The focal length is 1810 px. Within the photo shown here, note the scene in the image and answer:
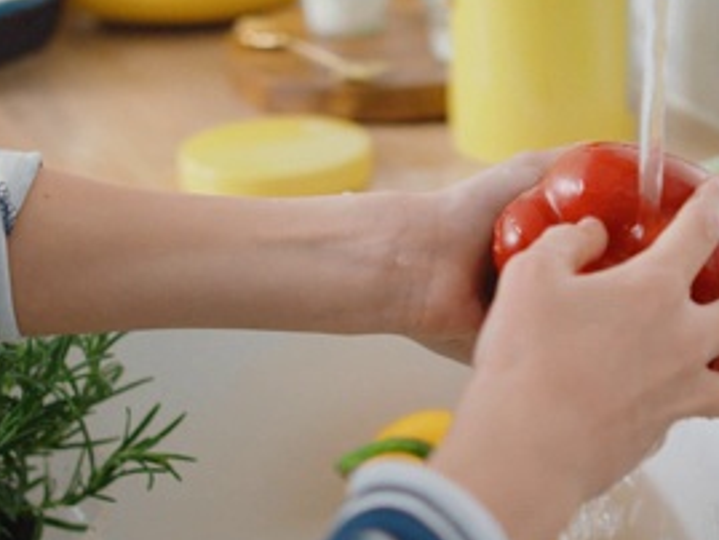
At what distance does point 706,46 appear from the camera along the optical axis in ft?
3.89

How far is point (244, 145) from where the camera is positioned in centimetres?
116

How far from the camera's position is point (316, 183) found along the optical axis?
3.63 ft

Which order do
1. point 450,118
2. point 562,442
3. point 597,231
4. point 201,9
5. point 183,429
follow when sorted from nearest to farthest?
point 562,442 → point 597,231 → point 183,429 → point 450,118 → point 201,9

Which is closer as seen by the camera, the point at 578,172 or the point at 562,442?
the point at 562,442

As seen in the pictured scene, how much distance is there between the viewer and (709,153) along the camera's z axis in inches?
44.8

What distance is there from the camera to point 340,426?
1059mm

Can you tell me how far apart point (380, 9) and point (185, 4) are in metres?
0.19

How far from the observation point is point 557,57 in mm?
1143

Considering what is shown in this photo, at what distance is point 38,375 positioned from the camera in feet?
2.57

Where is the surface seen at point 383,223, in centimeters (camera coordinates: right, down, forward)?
(1, -2, 77)

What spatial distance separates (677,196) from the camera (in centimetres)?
68

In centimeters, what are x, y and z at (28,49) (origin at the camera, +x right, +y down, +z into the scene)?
(-26, -17, 144)

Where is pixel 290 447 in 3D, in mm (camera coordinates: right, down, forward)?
(-40, 104, 1058)

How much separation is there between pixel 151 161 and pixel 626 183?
0.58 m

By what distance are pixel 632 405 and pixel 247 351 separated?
1.71 ft

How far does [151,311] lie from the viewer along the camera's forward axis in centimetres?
77

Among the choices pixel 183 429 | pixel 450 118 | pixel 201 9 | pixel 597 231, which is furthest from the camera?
pixel 201 9

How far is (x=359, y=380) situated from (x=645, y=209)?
41cm

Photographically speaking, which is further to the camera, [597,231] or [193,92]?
[193,92]

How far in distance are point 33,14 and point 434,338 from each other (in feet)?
2.37

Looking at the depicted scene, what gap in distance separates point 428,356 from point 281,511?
0.41 feet

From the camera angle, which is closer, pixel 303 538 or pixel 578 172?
pixel 578 172
